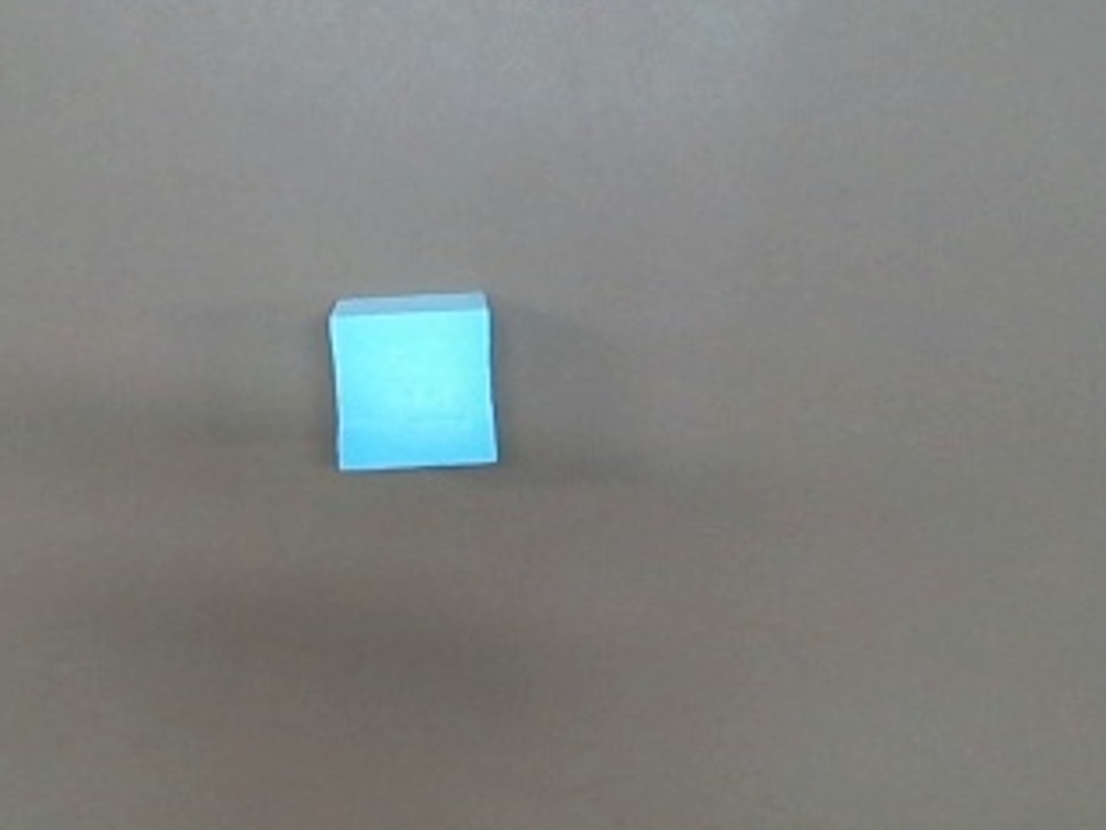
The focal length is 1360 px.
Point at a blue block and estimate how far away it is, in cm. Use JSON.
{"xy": [418, 383], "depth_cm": 52.1}
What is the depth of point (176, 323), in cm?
57.4
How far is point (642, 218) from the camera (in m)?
0.559
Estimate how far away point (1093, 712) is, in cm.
58.9
